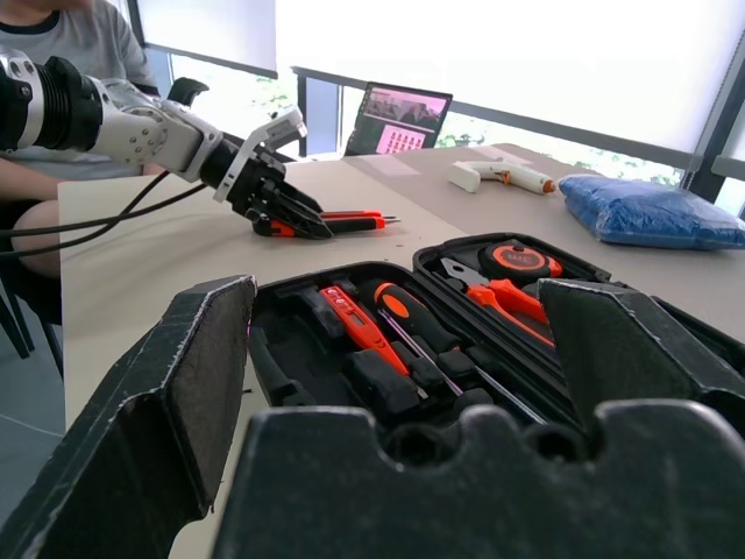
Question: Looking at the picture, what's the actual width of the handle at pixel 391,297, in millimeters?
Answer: roughly 22 millimeters

